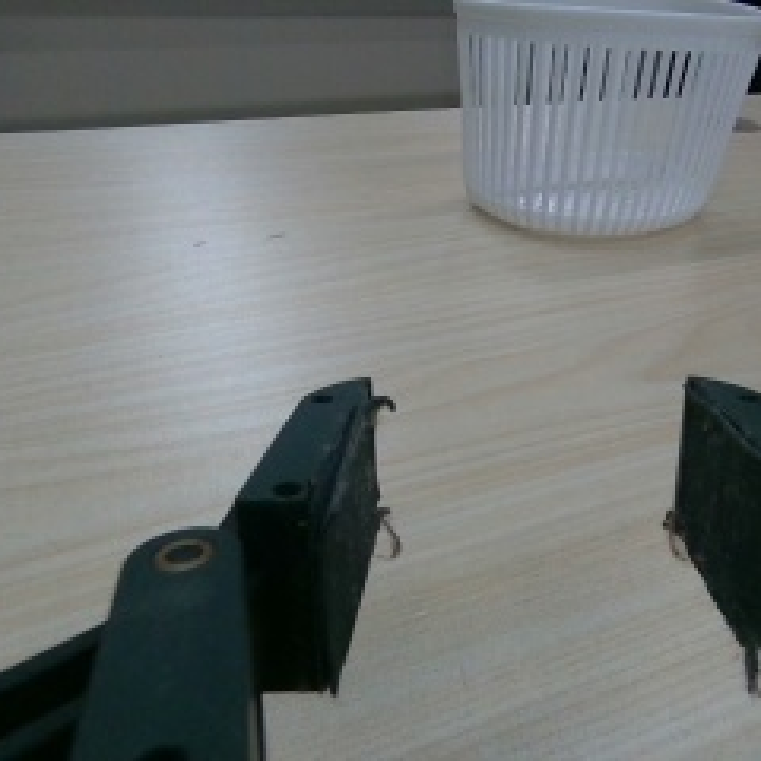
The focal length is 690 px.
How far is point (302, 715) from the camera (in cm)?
13.2
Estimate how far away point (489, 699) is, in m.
0.14
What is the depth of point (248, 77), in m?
1.49
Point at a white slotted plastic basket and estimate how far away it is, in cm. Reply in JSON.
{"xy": [604, 84], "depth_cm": 27.5}
